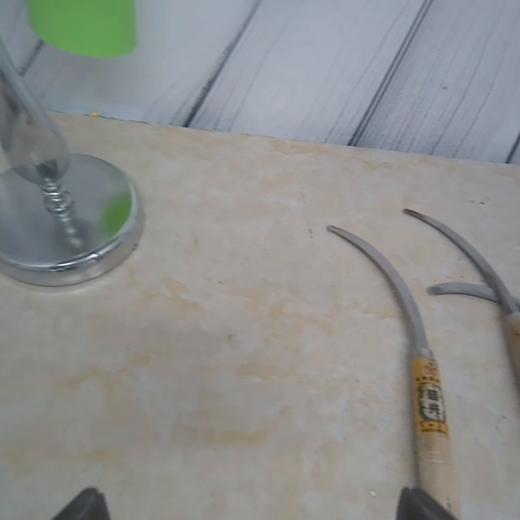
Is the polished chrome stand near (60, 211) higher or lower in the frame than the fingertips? Higher
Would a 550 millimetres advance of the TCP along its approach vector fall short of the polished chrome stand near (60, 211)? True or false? False
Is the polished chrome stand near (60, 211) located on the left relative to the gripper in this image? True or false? True
